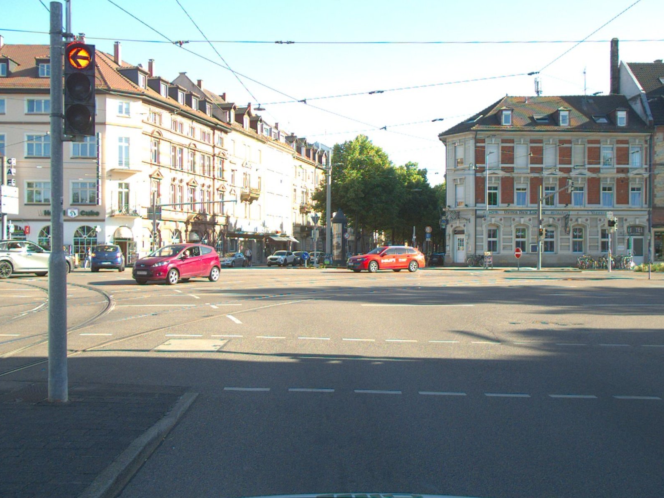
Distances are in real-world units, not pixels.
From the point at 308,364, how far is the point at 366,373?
2.67ft

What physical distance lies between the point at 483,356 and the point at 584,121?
54.7 meters

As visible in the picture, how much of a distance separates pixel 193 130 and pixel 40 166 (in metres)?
16.8

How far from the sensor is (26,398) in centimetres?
624

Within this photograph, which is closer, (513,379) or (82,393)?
(82,393)

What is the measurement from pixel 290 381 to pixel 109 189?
53.5 meters

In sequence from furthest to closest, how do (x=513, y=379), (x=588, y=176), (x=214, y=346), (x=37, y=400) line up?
(x=588, y=176) → (x=214, y=346) → (x=513, y=379) → (x=37, y=400)

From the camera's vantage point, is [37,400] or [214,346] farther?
[214,346]

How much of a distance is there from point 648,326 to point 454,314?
3.85 metres

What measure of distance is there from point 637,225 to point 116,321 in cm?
5511

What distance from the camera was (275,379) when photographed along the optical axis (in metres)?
7.49

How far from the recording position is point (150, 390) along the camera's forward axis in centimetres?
679

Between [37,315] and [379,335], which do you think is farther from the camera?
[37,315]

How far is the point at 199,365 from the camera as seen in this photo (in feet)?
26.8

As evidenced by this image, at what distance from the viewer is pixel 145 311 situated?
14.6 m

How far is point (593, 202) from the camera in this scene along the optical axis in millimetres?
57992

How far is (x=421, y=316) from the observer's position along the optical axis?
1437 centimetres

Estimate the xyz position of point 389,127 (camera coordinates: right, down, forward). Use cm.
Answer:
(202, -406, 2344)

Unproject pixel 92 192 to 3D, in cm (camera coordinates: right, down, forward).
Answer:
(-2058, -460, 5756)

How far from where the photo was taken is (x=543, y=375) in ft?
26.5

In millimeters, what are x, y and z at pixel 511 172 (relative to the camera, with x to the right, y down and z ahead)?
(15470, -6338, 57758)

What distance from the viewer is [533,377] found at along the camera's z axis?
7969 millimetres

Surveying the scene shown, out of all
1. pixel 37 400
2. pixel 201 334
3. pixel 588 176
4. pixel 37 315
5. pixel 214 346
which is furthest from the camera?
pixel 588 176
